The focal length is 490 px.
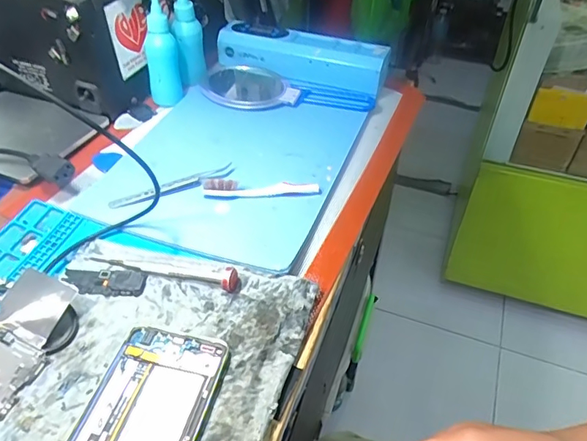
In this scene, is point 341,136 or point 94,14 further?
point 341,136

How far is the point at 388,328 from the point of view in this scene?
53.15 inches

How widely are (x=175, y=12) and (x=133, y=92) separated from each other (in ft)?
0.33

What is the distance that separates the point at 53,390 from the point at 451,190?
163.0 centimetres

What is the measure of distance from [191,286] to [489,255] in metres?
1.03

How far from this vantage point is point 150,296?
1.222ft

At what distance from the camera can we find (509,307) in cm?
136.3

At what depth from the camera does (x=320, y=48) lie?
580mm

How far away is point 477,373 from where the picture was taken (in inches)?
53.00

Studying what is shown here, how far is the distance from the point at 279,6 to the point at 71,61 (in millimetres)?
501

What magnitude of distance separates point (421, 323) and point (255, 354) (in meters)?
1.08

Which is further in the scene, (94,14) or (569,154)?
(569,154)

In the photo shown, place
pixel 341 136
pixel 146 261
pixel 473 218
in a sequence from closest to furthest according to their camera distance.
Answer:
pixel 146 261
pixel 341 136
pixel 473 218

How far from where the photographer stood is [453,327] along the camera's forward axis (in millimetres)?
1324

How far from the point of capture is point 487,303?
1374 millimetres

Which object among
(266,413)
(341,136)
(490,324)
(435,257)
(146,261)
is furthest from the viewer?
(435,257)

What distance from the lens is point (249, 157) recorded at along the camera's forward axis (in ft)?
1.61

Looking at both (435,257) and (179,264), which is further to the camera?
(435,257)

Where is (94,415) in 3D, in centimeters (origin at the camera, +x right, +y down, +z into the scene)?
(-12.1, 11.8, 29.7)

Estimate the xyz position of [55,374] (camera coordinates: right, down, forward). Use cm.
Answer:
(-15.9, 10.3, 32.6)

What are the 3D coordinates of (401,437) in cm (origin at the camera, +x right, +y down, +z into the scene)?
(31.0, 62.3, 140.2)

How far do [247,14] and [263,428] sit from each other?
2.478 ft

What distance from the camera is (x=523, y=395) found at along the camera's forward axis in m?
1.34
